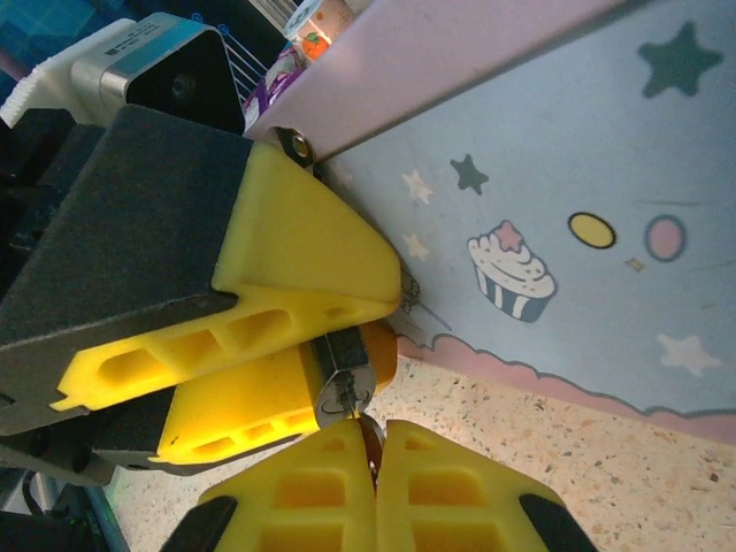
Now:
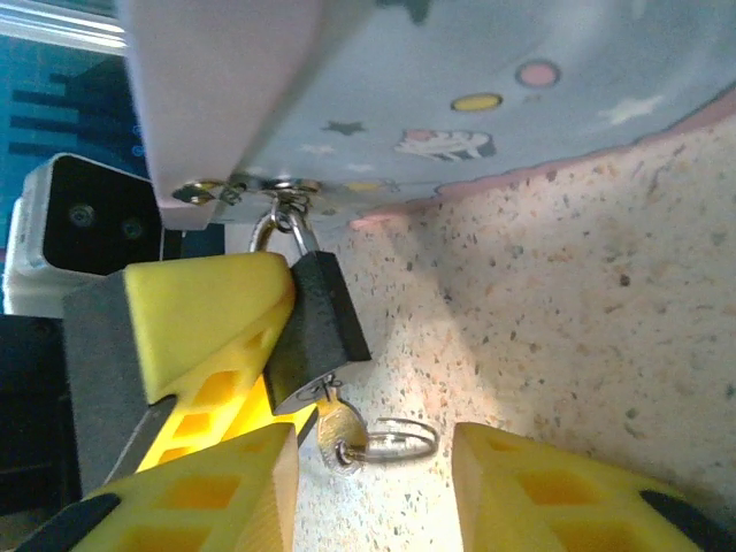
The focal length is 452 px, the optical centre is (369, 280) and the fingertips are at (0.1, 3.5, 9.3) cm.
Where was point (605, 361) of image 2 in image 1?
[677, 516]
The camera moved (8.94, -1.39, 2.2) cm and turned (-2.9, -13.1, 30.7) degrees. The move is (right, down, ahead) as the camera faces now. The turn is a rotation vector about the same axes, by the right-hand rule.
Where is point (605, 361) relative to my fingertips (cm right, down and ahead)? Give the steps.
Same point in image 1: (677, 516)
Lens distortion: small
Corrected for the turn = (677, 516) rotated by (2.9, 13.1, -30.7) degrees = (948, 280)
Shift in x = 948 - 605 = 343 px
Pixels from centre = 948 - 369 = 579 px
Depth = (focal length × move right - pixels from centre × move ahead) / shift = (452 × 8.94 - 579 × 2.2) / 343 = (4040.88 - 1273.8) / 343 = 2767.08 / 343 = 8.1 cm
Right of the camera = (x - centre x) × depth / focal length = (605 - 369) × 8.1 / 452 = 4.2 cm
Down from the camera = (y - centre y) × depth / focal length = (361 - 280) × 8.1 / 452 = 1.5 cm
From the fingertips = (right, down, depth) - fingertips = (4.2, 1.5, 8.1) - (0.1, 3.5, 9.3) = (4.1, -2.0, -1.2) cm
Between the fingers? no
